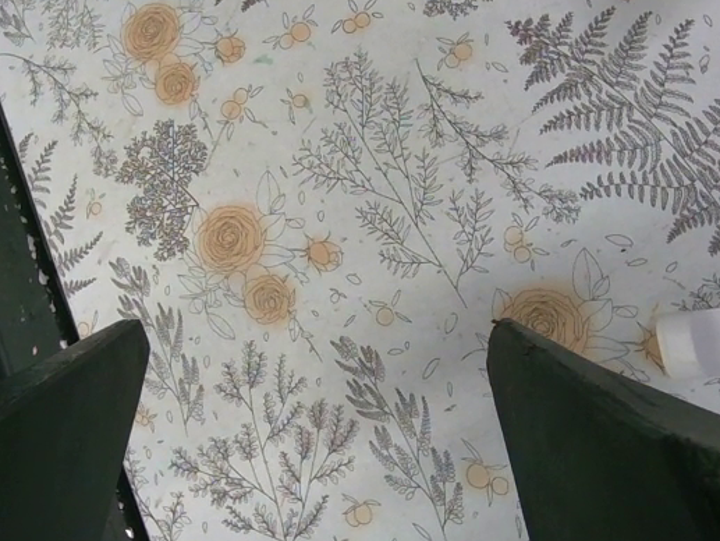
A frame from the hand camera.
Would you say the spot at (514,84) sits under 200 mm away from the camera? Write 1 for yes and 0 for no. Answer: 0
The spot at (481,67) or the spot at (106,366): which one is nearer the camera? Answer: the spot at (106,366)
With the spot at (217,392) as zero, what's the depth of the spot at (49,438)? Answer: -233 mm
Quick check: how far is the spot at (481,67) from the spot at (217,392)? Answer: 227 mm
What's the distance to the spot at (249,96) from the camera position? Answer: 350 mm
